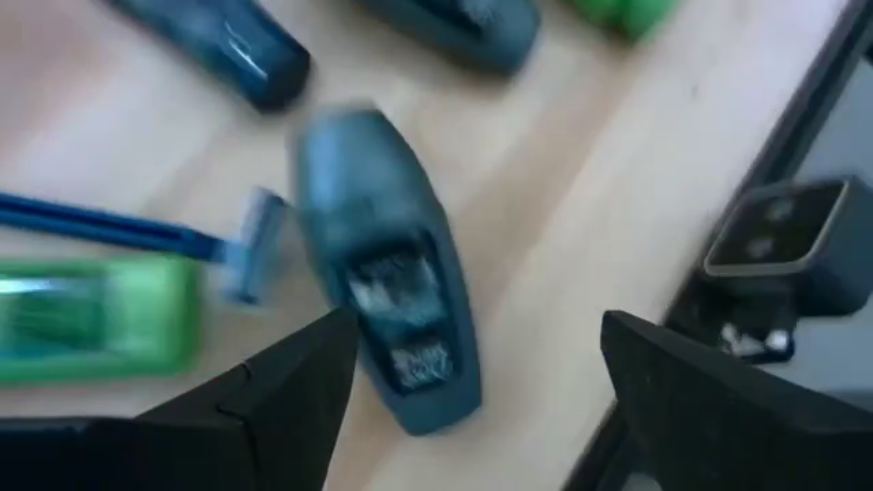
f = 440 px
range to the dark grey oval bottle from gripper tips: 3.4 centimetres
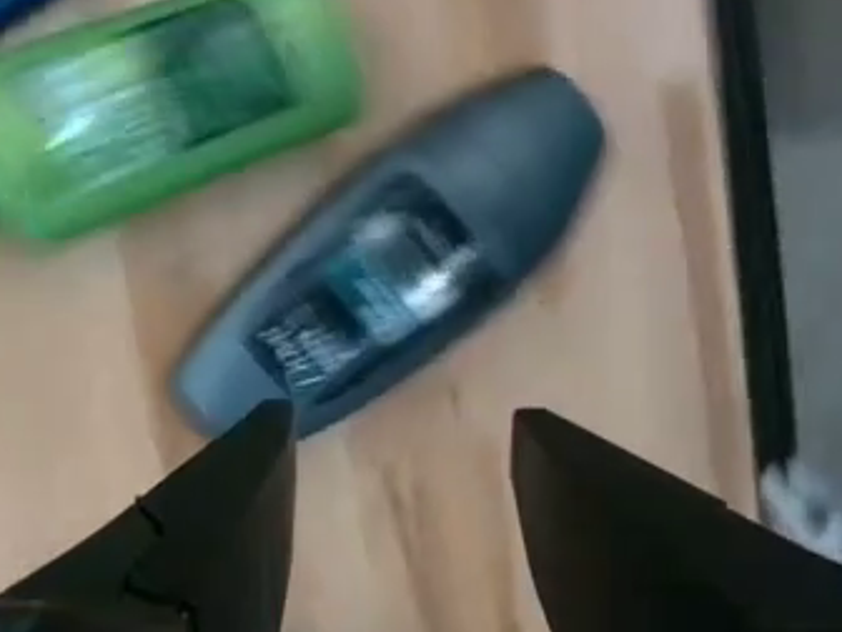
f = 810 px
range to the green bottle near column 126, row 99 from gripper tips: 8.9 centimetres
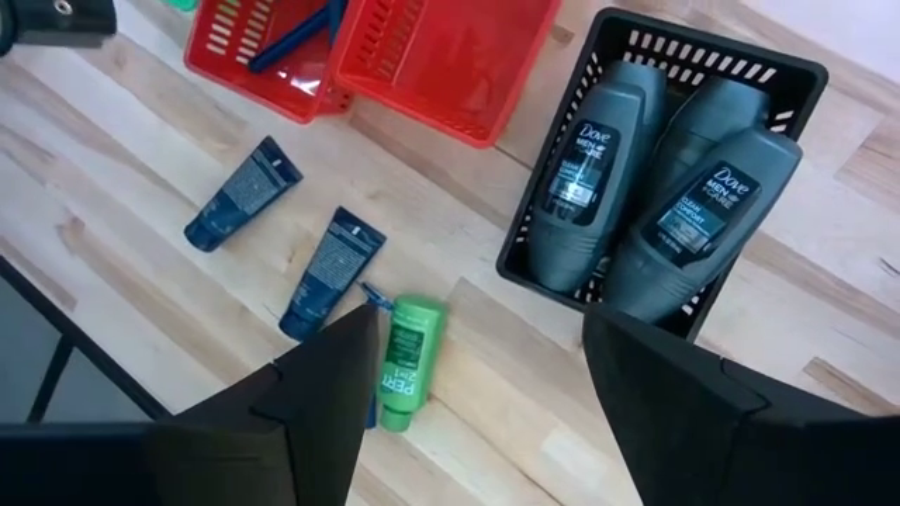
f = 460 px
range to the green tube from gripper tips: 22.1 centimetres
